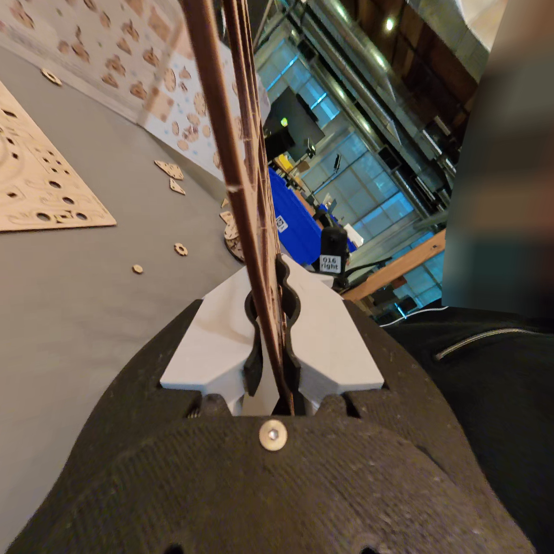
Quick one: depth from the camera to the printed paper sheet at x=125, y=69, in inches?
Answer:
about 12.8 in
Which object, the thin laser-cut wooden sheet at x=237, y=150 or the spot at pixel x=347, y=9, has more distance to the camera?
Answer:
the spot at pixel x=347, y=9
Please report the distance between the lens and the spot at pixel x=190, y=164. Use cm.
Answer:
about 47.1 cm
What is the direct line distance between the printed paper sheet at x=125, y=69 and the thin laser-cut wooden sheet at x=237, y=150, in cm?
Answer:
about 43.6 cm
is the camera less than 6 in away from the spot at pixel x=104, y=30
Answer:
no
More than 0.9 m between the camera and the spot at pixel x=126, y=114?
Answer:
no
